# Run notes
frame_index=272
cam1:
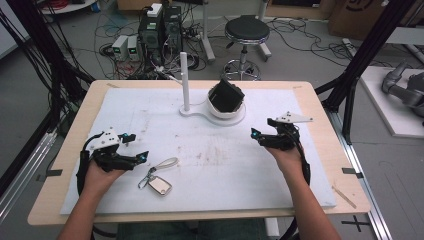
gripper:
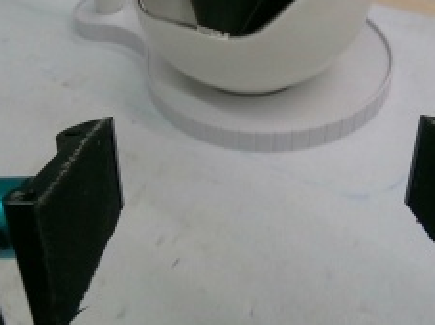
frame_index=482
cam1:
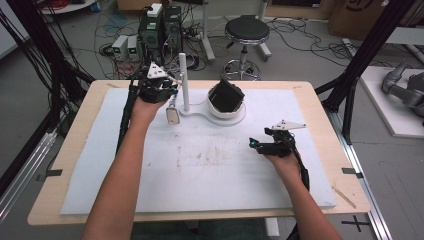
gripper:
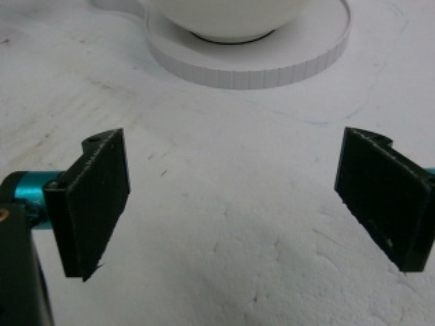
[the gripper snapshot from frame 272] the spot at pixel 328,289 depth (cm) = 18.1
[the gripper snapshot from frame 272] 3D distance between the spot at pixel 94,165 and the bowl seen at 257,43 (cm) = 12.1
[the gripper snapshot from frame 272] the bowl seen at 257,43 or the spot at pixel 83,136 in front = spot at pixel 83,136
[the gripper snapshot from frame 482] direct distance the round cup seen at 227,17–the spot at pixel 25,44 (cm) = 19.2
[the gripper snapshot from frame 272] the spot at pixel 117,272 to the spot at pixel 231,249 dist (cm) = 5.3
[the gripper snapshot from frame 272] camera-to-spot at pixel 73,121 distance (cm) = 26.6
